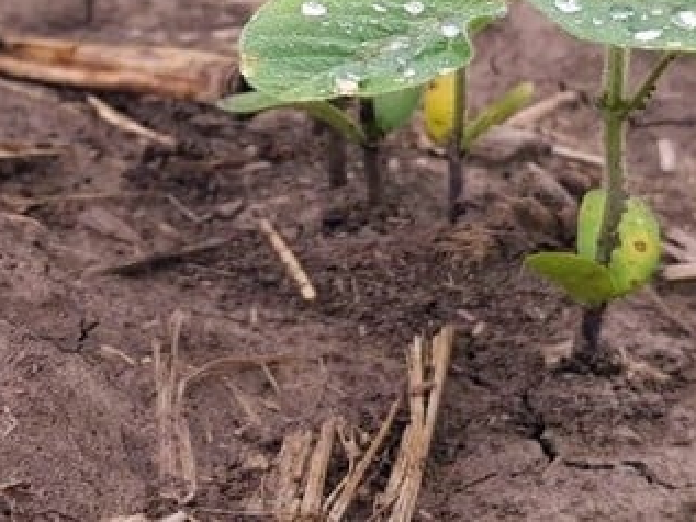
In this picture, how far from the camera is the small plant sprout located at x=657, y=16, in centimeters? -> 44.2 centimeters
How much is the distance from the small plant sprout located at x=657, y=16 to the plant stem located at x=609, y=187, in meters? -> 0.084 meters
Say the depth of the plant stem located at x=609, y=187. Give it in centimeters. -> 51.6 centimeters
